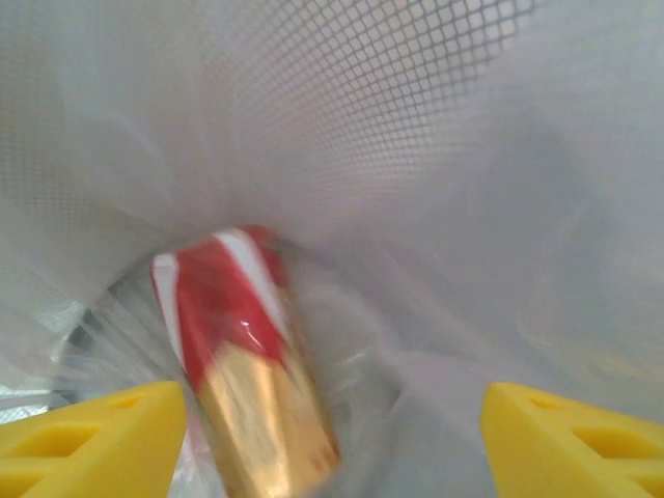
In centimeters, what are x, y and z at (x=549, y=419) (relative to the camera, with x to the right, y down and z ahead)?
(3.9, 3.0, 7.1)

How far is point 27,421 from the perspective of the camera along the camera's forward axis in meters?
0.071

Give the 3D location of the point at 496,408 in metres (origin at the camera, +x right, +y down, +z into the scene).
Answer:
(0.036, 0.034, 0.086)

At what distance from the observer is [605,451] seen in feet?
0.232

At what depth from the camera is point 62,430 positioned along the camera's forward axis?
0.071 m

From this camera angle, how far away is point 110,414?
74 millimetres

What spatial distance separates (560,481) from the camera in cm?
6.4

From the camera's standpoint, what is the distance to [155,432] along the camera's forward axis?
3.15 inches

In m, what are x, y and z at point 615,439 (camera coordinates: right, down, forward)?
(0.050, 0.033, 0.070)

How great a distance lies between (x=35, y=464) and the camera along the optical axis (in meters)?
0.059

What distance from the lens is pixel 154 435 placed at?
0.079m

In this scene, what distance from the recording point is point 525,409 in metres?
0.076
